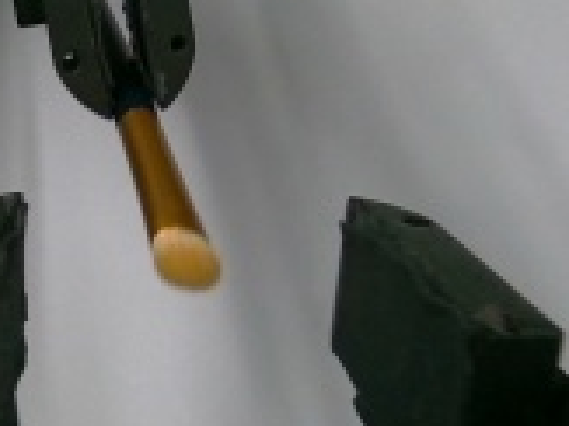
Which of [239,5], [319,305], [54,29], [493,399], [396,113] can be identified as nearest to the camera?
[493,399]

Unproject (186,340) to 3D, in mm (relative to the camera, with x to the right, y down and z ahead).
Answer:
(-28, 36, 214)

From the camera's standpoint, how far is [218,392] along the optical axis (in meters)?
0.207

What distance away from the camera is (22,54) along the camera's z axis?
268mm

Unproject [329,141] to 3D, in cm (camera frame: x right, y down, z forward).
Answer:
(1.3, -2.4, 25.7)

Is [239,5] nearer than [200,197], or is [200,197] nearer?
[200,197]

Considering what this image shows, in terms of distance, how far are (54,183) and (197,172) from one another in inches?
1.84

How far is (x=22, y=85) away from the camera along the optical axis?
0.853ft

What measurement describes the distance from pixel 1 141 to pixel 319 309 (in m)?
0.119

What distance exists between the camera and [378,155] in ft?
0.839

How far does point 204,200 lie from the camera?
241 millimetres

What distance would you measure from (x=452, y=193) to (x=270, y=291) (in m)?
0.066

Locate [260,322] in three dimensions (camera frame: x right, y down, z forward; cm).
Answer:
(-0.8, 3.1, 22.0)

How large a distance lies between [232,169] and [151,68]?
0.383 feet

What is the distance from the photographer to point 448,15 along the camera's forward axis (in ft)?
0.963

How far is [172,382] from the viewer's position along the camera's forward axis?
20.7 centimetres

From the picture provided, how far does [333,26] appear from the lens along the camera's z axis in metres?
0.286

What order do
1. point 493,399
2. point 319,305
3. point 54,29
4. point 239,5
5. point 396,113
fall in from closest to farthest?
point 493,399 → point 54,29 → point 319,305 → point 396,113 → point 239,5

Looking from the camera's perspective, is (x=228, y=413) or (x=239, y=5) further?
(x=239, y=5)

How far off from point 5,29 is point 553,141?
194mm

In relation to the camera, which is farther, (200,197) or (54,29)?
(200,197)

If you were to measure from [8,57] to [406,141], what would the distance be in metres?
0.143

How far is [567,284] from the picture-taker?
0.235 meters
